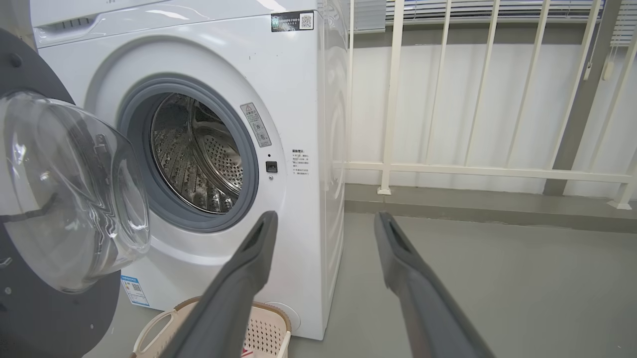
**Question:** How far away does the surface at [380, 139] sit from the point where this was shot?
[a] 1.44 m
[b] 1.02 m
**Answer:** [a]

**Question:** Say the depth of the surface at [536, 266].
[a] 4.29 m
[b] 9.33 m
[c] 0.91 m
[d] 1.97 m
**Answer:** [c]

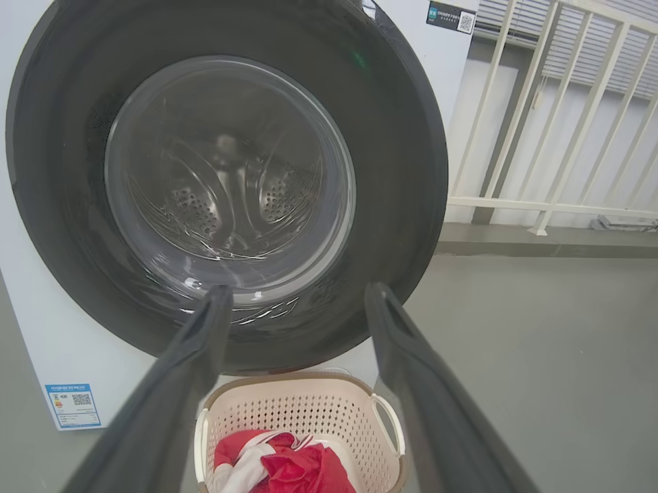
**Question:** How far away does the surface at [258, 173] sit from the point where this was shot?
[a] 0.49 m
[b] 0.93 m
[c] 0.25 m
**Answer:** [a]

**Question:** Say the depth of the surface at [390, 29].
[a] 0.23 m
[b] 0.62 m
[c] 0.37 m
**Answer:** [c]

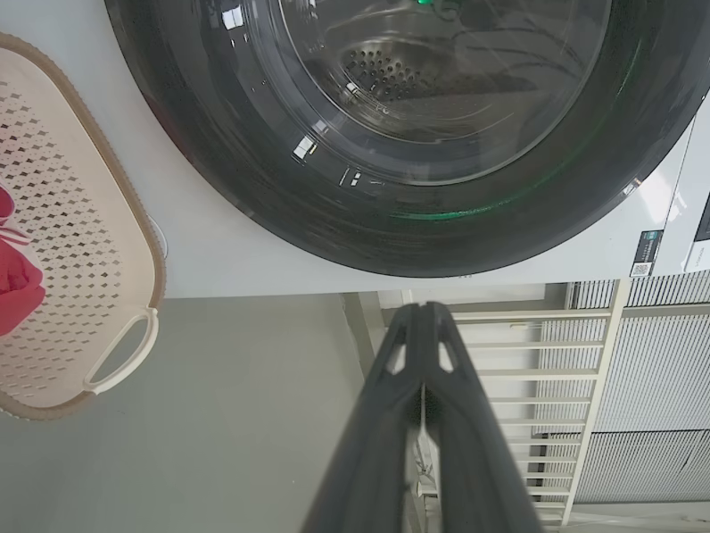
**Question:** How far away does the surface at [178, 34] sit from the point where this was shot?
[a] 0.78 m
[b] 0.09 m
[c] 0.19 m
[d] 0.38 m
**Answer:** [d]

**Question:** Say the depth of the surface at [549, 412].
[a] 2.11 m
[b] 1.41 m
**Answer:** [a]

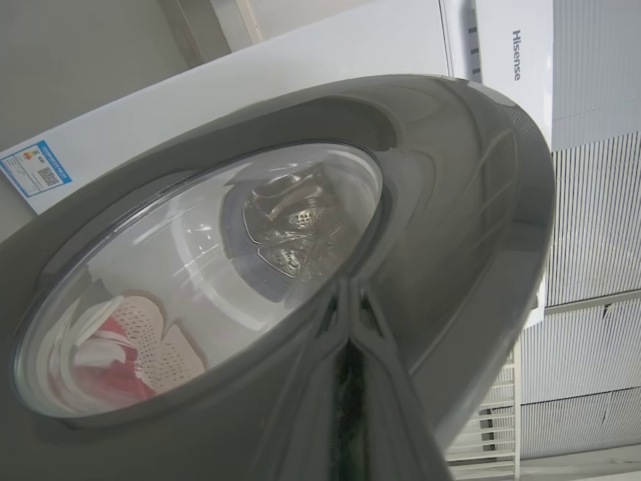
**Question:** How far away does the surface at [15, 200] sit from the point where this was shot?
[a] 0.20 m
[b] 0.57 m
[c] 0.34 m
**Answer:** [b]

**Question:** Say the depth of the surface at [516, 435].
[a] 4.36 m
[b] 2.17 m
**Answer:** [b]

